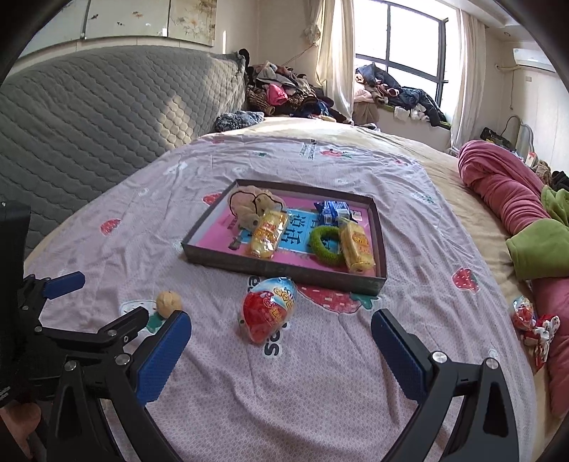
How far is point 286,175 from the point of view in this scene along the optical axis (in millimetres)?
541

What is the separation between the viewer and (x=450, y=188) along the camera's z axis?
61.3 cm

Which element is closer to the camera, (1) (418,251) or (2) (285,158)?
(1) (418,251)

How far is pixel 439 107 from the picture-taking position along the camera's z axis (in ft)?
6.990

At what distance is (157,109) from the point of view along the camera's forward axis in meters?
0.681

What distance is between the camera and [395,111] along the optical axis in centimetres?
201.3

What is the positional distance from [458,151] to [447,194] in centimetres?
220.1

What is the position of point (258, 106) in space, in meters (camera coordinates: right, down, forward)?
(-0.194, -1.137, 1.472)

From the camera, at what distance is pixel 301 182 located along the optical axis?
0.492 metres

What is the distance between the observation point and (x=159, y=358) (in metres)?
0.072

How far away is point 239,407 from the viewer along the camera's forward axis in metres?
0.162

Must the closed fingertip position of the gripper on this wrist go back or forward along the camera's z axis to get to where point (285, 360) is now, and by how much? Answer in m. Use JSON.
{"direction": "forward", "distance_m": 0.078}

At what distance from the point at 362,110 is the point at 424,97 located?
36.73 inches

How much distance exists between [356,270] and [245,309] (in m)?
0.149

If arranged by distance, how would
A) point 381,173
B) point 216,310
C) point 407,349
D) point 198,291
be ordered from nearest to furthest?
point 407,349 < point 216,310 < point 198,291 < point 381,173

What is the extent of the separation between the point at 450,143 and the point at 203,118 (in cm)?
283.9

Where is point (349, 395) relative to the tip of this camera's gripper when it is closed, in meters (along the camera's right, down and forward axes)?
(0.065, 0.108, 0.044)

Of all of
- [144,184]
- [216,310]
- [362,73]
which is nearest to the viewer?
[216,310]

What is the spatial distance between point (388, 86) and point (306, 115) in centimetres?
157.9

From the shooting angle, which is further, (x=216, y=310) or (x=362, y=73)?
(x=362, y=73)

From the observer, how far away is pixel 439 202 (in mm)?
493

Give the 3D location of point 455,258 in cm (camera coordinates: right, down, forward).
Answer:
(33.6, 1.9, 32.7)

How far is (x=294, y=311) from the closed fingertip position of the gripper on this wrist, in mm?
139

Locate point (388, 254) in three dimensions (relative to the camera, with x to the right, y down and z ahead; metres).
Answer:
(0.181, 0.010, 0.344)

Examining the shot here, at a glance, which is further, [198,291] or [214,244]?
[214,244]

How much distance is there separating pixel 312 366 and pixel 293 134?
1.057m

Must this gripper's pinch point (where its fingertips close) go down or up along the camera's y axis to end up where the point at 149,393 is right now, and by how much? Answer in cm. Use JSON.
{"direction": "down", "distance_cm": 1.8}
